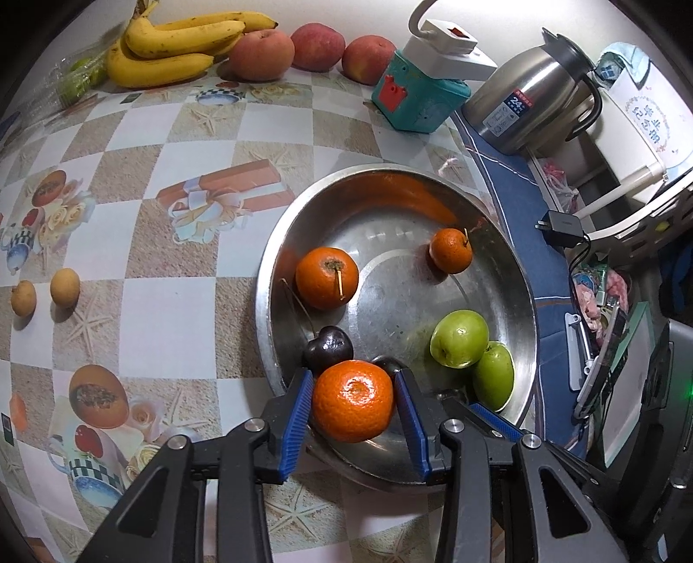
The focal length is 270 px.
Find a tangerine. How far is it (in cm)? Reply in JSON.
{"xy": [325, 274], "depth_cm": 14.2}
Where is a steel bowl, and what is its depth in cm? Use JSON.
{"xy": [381, 214], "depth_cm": 20.0}
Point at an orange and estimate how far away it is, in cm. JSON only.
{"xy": [352, 393], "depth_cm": 10.8}
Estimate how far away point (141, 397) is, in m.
0.114
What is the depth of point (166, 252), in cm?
13.9
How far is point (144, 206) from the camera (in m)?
0.138
